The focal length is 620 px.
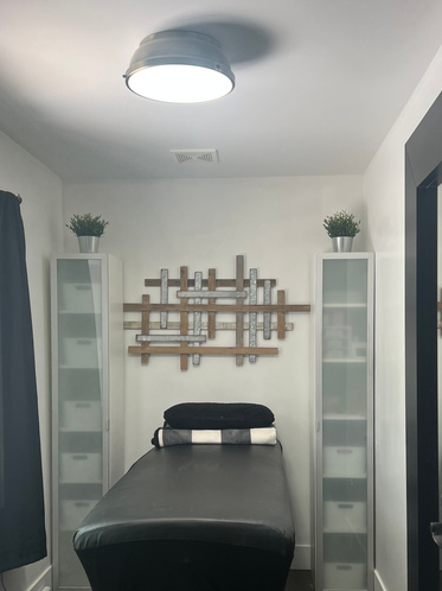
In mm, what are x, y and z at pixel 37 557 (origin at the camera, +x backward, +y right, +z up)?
(-2948, -898, -1275)

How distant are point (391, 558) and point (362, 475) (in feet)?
1.90

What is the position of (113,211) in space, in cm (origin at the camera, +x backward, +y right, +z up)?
(-413, -70, 54)

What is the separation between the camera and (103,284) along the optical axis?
369cm

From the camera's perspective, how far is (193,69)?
2.14 metres

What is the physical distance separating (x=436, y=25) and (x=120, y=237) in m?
2.49

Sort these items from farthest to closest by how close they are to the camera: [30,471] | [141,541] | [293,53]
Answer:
1. [30,471]
2. [293,53]
3. [141,541]

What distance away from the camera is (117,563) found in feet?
6.36

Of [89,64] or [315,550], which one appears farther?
[315,550]

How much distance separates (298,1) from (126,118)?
1248 millimetres

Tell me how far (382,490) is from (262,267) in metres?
1.58

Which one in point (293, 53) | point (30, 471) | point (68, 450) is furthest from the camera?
point (68, 450)

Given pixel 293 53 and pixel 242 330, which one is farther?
pixel 242 330

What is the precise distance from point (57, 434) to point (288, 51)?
8.00ft

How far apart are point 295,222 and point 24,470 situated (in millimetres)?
2214

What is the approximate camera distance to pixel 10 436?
9.47 ft

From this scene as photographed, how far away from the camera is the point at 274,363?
3.95 m

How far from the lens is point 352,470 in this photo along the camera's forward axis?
350 centimetres

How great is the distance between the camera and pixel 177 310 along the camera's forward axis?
400 cm

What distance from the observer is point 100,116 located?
299cm

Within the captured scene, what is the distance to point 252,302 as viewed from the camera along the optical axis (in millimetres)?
3974

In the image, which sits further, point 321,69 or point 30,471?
point 30,471

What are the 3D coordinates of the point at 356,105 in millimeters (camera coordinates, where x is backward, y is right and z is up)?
(-2798, 598, 834)
